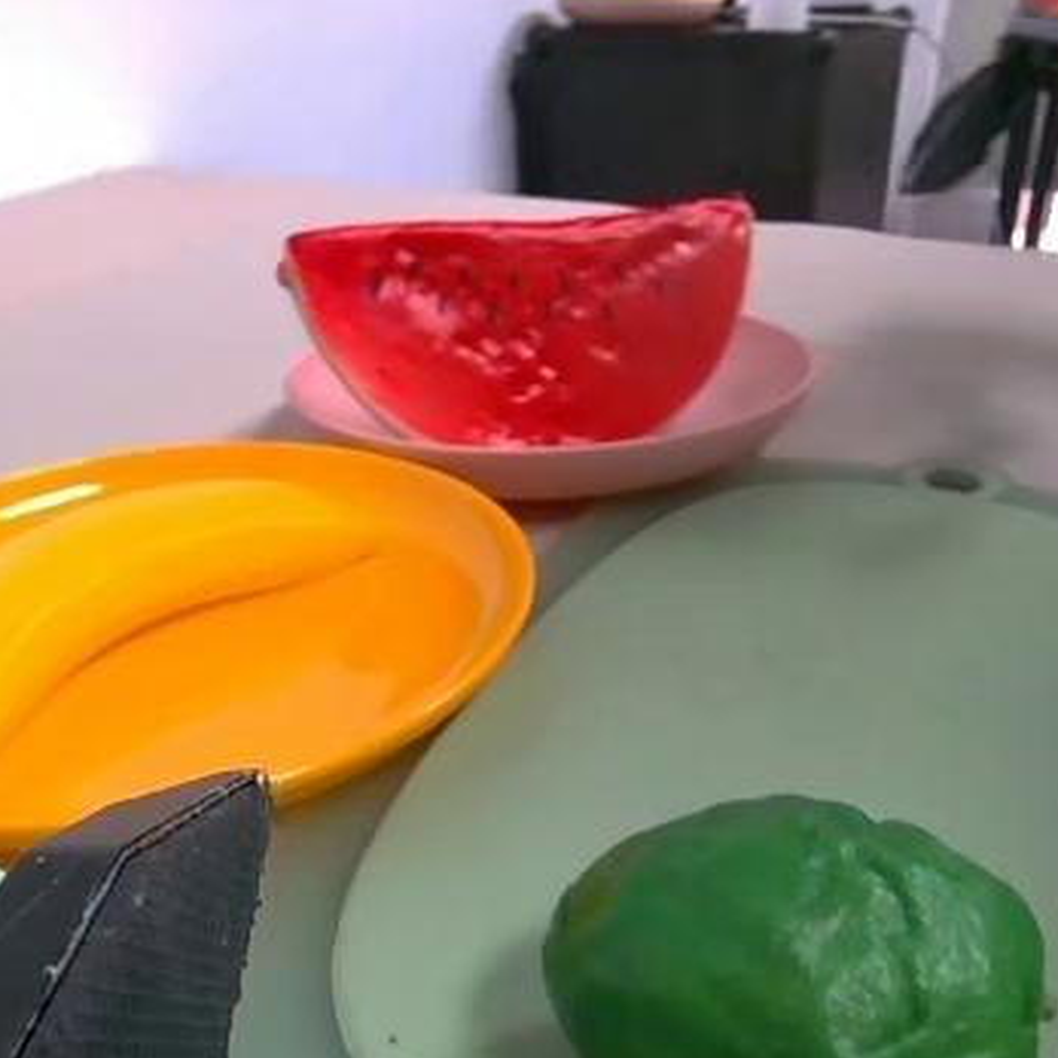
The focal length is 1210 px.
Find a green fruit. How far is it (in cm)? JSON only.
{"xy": [794, 986], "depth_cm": 15.5}
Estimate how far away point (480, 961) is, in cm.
21.5
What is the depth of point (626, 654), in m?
0.304
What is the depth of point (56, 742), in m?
0.272
